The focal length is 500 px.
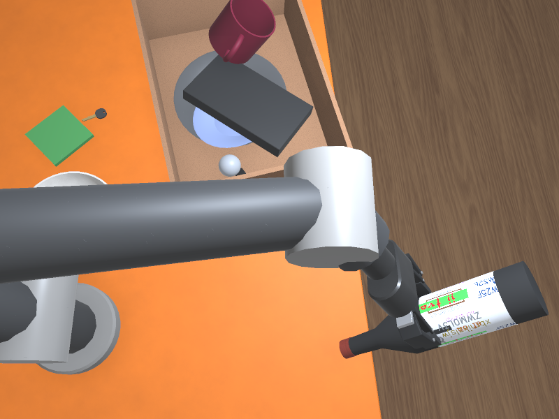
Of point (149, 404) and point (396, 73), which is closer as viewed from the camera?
point (149, 404)

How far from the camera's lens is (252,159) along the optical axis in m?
0.93

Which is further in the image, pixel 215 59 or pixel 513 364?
pixel 513 364

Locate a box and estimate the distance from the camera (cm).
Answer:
(248, 104), 85.7 cm

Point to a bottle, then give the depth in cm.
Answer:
[462,311], 67.5 cm

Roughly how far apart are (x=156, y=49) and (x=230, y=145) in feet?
0.95

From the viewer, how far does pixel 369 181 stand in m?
0.58

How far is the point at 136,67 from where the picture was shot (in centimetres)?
98.9

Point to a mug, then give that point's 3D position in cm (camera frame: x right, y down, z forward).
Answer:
(236,35), at (-7.2, -29.0, 82.8)

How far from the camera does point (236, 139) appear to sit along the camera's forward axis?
0.90 meters

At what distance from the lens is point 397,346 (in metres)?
0.73

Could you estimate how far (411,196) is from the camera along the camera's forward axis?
6.071ft

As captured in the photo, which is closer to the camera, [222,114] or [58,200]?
[58,200]

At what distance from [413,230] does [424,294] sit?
1.09 meters

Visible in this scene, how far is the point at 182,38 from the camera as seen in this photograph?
1012mm

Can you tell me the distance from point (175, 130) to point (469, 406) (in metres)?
1.32

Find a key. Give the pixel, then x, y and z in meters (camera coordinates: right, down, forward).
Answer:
(97,114), at (-0.347, -0.181, 0.947)

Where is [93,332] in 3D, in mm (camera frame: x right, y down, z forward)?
(-292, 194, 780)

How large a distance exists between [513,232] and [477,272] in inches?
8.47

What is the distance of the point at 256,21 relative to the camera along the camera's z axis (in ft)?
2.93

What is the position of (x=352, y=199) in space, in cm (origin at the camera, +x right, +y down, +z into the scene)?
(8.0, -1.1, 54.7)
